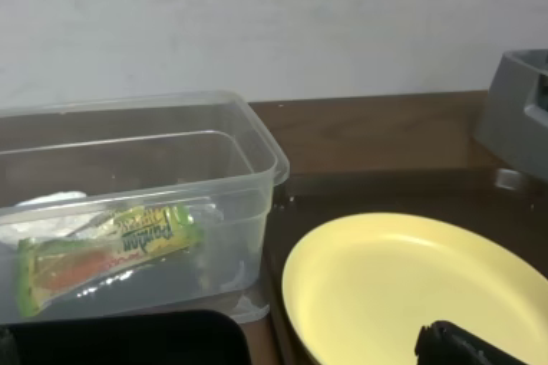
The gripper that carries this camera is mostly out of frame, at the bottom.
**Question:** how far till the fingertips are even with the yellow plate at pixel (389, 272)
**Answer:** Still 21.2 cm.

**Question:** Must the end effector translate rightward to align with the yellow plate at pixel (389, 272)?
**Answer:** yes

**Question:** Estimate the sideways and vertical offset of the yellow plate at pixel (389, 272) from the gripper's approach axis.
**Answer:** Move 13.0 cm right and 13.9 cm down.

